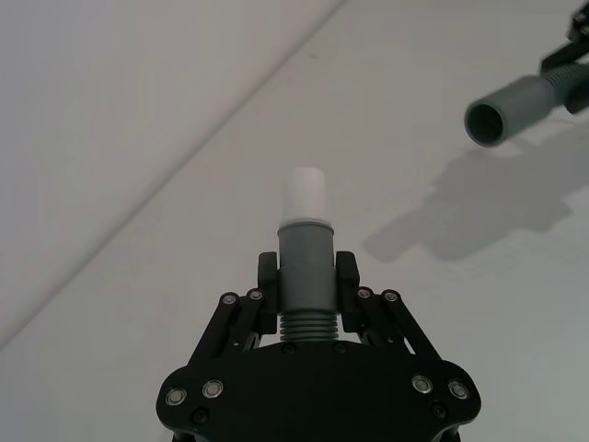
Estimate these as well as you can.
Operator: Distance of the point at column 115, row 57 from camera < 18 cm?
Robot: No.
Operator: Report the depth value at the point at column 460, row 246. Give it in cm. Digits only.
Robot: 29.1
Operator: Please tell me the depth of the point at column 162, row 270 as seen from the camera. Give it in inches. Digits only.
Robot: 14.1
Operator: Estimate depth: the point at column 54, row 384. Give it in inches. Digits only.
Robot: 12.1
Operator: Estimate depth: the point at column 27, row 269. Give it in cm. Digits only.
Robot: 35.5
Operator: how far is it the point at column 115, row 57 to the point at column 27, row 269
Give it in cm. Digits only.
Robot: 22.4
